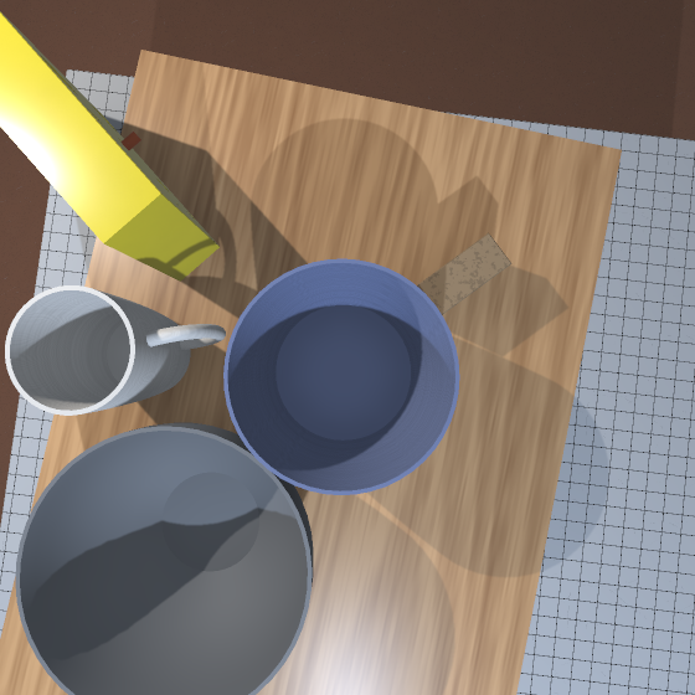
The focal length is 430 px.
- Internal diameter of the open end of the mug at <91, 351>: 7 centimeters
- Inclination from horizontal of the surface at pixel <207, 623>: 46 degrees
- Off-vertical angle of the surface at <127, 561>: 45 degrees
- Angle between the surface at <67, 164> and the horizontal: 0 degrees
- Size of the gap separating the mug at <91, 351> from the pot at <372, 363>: 2 centimeters
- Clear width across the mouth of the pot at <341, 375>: 14 centimeters
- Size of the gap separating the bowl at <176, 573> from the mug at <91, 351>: 2 centimeters
